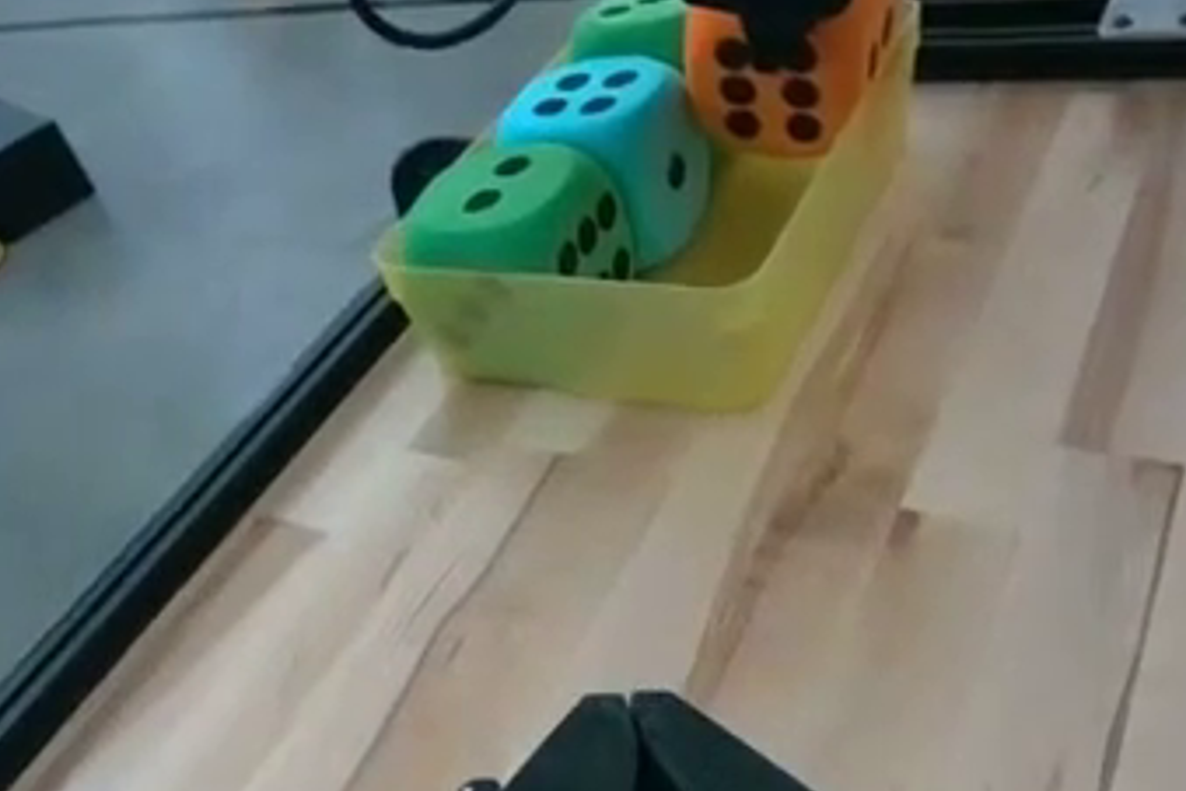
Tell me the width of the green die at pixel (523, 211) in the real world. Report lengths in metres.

around 0.093 metres

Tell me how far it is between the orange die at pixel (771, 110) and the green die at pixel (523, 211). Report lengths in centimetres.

around 12.4 centimetres

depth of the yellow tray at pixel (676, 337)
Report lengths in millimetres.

around 459 millimetres

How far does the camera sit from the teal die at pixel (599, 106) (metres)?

around 0.527 metres

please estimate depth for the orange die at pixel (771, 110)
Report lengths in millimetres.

around 498 millimetres

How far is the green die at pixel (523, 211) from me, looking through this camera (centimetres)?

around 47.3 centimetres

